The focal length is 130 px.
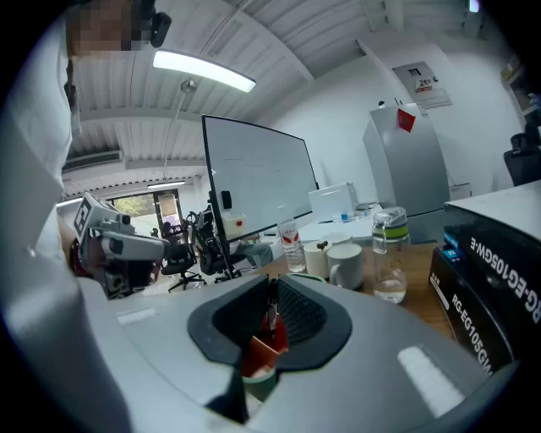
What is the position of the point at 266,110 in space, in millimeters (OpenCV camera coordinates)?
(-114, -2012, 2076)

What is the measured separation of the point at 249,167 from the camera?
91.1 cm

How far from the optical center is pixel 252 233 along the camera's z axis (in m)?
0.854

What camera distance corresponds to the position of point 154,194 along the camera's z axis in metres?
3.919

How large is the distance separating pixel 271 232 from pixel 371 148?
194.8 cm

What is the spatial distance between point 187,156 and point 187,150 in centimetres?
31.2

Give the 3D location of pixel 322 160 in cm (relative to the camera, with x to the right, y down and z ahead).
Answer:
(68.3, -73.4, 160.5)

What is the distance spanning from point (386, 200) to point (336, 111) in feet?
4.341

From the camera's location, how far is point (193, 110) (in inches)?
67.76

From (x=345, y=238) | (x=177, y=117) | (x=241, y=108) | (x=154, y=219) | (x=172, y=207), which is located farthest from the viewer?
(x=172, y=207)

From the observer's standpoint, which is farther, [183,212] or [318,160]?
[183,212]

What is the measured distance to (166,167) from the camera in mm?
2997

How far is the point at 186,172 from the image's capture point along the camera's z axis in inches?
162.72

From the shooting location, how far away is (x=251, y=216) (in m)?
0.861

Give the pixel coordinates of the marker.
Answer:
(272, 302)

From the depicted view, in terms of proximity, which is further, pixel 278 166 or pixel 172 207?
pixel 172 207

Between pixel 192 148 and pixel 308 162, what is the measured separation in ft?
10.760

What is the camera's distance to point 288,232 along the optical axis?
1.295ft
